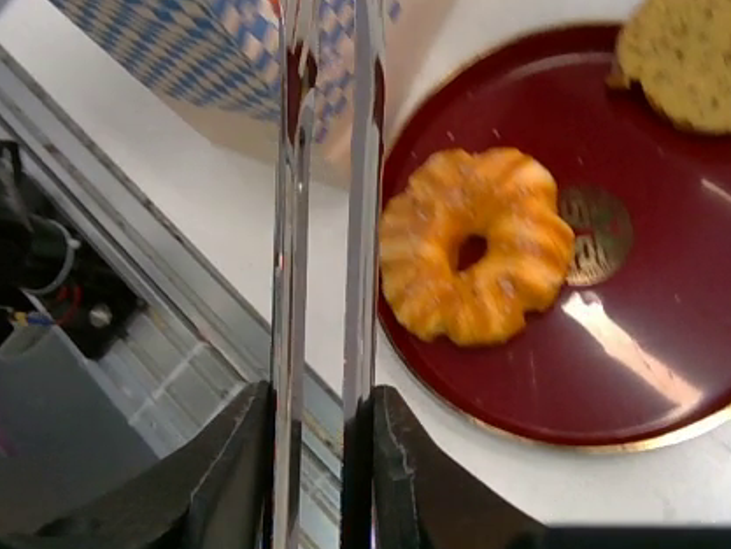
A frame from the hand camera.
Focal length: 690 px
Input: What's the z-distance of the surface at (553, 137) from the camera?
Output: As far as I can tell, the surface at (553, 137) is 513 millimetres from the camera.
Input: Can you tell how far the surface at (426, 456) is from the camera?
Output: The z-distance from the camera to the surface at (426, 456) is 98 millimetres.
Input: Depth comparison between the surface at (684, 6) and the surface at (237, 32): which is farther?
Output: Between the surface at (237, 32) and the surface at (684, 6), the one that lies farther from the camera is the surface at (684, 6).
